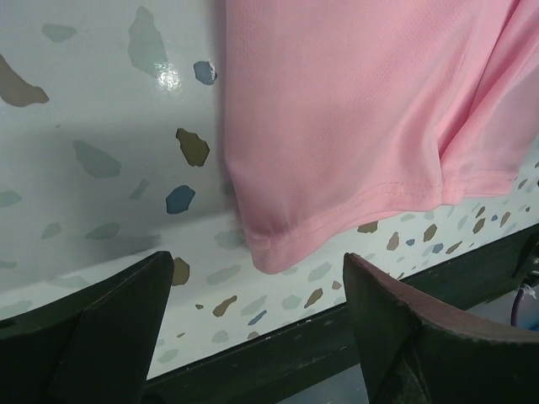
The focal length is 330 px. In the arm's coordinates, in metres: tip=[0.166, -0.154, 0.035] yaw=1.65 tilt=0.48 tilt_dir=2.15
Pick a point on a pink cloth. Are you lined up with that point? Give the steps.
Pink cloth: pixel (373, 109)
Going straight down, the gripper lands at: (234, 220)
Offset right in the image ≈ 0.079 m
Offset up in the image ≈ 0.048 m
Image right, in the arm's axes = (cos(yaw), sin(yaw)) = (cos(1.65), sin(1.65)) = (-0.079, 0.997)
Image up, in the arm's axes = (-sin(yaw), cos(yaw)) = (-0.997, -0.079)
Move = offset right * image right + offset up * image up = 0.079 * (-0.079, 0.997) + 0.048 * (-0.997, -0.079) = (-0.054, 0.075) m
Goal = tip + move = (0.166, -0.154) + (-0.054, 0.075) = (0.112, -0.079) m
Distance to move = sqrt((-0.054)^2 + 0.075^2) = 0.092 m
Lined up (within 0.02 m)? 0.092 >= 0.02, so no
